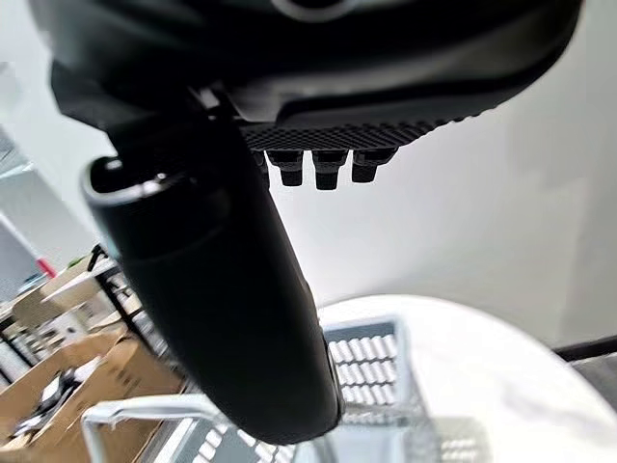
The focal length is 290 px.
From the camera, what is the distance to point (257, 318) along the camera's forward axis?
65 mm

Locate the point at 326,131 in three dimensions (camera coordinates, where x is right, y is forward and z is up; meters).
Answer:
(0.005, 0.073, 0.028)

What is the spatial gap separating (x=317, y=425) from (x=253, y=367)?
3.6 cm

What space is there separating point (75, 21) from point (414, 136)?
0.07 m

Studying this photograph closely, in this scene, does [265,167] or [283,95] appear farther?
[265,167]

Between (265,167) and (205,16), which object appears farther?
(265,167)

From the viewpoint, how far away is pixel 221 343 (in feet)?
0.21

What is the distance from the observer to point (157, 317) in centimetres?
6.1

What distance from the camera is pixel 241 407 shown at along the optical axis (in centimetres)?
7.6

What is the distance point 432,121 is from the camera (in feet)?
0.22

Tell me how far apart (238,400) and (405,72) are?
8.2 cm

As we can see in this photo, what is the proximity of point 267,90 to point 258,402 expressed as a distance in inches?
2.91

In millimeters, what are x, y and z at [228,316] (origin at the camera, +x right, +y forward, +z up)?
(-17, 63, -16)

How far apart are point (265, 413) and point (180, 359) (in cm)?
3.0

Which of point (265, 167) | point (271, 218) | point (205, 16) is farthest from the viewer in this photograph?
point (265, 167)

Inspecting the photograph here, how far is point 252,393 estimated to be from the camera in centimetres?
7.4

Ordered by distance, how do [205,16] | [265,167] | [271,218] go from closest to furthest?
[205,16] → [271,218] → [265,167]

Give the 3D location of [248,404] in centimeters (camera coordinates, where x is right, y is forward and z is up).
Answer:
(-1.5, 7.6, -4.3)

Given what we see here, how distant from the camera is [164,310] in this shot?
60 millimetres

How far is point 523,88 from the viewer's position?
0.06m

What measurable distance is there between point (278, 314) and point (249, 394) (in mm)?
25

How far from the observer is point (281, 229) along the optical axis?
6.9cm
